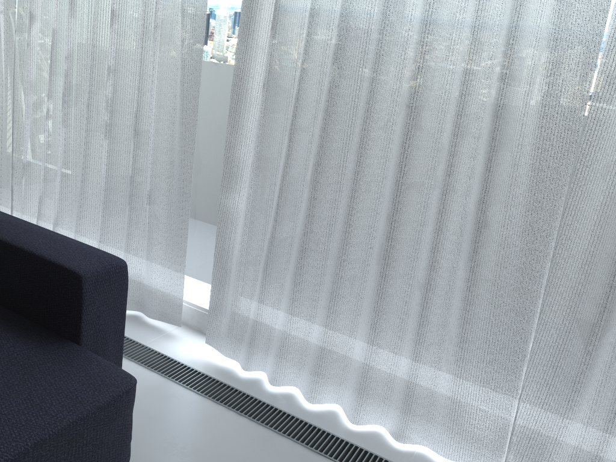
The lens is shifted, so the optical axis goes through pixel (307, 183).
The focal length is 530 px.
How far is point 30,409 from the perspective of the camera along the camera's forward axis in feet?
3.88

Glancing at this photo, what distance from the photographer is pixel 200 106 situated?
2.15 meters

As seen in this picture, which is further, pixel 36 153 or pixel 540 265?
pixel 36 153

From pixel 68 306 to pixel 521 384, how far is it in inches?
51.2

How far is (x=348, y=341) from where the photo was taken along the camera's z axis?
1801mm

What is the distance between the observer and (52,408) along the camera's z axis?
1203 millimetres

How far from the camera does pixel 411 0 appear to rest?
1586mm

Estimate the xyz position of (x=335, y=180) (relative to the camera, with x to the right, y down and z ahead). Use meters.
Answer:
(0.09, -0.01, 1.74)

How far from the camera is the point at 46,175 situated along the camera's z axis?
2473 millimetres

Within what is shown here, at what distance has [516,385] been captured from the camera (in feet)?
5.00

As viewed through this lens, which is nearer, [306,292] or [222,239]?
[306,292]

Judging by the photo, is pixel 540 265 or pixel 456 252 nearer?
pixel 540 265

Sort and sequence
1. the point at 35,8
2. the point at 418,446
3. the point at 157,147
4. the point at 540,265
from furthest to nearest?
the point at 35,8 > the point at 157,147 > the point at 418,446 > the point at 540,265

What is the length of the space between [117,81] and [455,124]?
54.8 inches

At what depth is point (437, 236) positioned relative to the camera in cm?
157

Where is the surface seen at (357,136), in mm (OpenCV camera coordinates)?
(155, -147, 1676)

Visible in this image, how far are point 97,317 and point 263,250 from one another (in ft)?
2.00

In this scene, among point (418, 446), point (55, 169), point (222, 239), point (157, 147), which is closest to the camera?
point (418, 446)

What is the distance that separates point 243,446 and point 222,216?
77cm

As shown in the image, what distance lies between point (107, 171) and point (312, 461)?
1396mm

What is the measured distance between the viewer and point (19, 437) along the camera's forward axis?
110 cm

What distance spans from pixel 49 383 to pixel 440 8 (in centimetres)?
140

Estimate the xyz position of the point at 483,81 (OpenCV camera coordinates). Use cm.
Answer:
(49, -29, 150)
